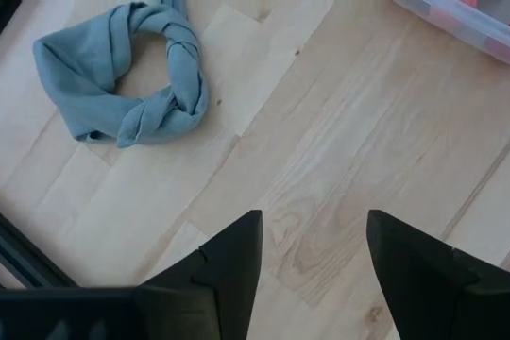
Going by the picture, should the grey-blue cloth @ (84, 53) be shifted left or right to make it more off-centre?

Left.

If you push the container @ (477, 20) toward the centre of the photo, on which side of it are you, left or right?

Right.

